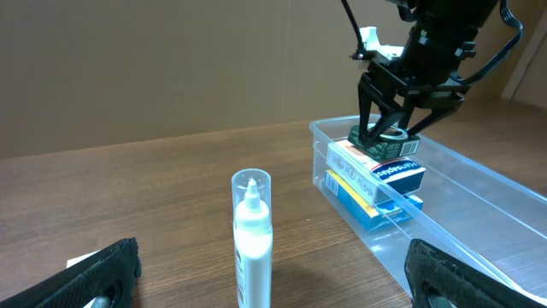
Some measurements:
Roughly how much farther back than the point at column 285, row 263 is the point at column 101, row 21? 15.2 cm
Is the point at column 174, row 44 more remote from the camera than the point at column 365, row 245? yes
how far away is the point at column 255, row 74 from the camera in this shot 59.6 cm
